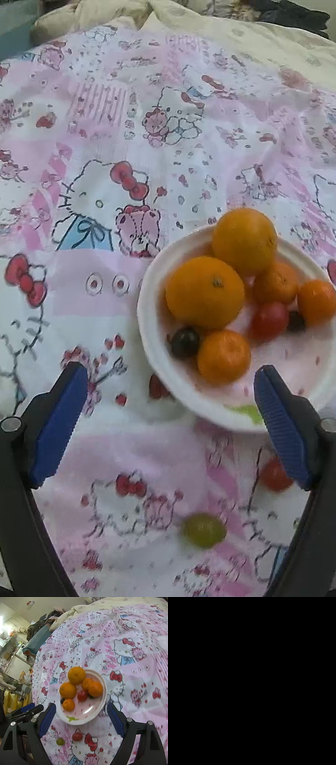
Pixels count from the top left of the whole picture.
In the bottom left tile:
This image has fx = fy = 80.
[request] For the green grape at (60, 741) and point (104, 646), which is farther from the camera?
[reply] point (104, 646)
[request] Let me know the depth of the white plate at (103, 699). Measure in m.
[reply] 0.208 meters
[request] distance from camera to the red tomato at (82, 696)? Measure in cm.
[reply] 24.6 centimeters
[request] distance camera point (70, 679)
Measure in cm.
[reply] 26.6 centimeters
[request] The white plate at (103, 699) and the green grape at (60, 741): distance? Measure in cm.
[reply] 20.5 centimeters
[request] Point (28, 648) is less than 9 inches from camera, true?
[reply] no
